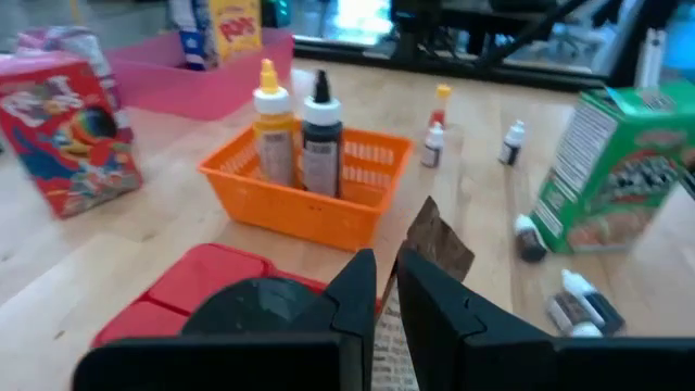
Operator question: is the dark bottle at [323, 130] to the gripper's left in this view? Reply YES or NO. YES
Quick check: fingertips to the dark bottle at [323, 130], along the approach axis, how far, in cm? 18.1
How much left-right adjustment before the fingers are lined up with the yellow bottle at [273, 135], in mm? left by 76
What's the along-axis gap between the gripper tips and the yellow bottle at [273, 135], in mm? 199
